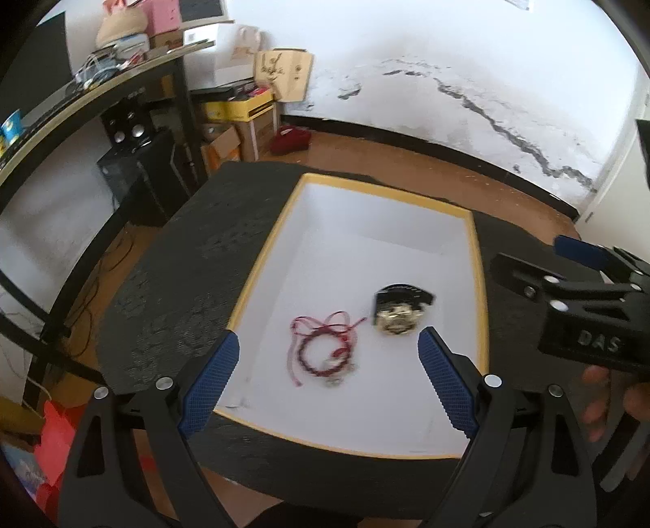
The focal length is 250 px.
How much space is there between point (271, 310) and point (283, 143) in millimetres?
1279

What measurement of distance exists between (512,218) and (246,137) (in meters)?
1.585

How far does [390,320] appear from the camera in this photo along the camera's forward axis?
0.288 meters

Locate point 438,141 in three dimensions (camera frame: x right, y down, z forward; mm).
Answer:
(730, -785, 1356)

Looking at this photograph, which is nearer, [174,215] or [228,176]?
[174,215]

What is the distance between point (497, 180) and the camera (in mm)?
1384

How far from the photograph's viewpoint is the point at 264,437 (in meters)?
0.231

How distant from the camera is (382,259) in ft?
1.252

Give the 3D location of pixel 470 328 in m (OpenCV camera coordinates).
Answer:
(0.162, 0.073, 0.239)

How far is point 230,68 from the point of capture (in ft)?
2.932

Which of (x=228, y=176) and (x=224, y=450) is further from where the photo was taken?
(x=228, y=176)

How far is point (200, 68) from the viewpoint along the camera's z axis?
782 millimetres

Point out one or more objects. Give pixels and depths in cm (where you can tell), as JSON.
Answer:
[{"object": "black table", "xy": [170, 276], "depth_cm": 35.0}, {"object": "red bead bracelet", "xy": [322, 349]}]

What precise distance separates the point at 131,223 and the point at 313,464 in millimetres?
1349

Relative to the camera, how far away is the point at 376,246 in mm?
395

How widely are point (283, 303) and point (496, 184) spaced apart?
1711mm

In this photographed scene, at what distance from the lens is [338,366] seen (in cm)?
27.8

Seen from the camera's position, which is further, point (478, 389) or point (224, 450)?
point (224, 450)
